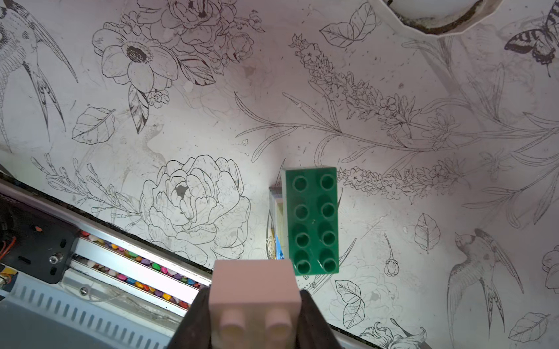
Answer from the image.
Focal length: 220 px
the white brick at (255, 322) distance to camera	76 mm
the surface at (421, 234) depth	304 mm
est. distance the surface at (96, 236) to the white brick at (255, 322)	277 mm
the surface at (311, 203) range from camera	138 mm
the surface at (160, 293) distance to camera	268 mm
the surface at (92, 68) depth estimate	231 mm
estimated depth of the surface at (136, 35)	234 mm
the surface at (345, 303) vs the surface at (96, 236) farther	the surface at (345, 303)
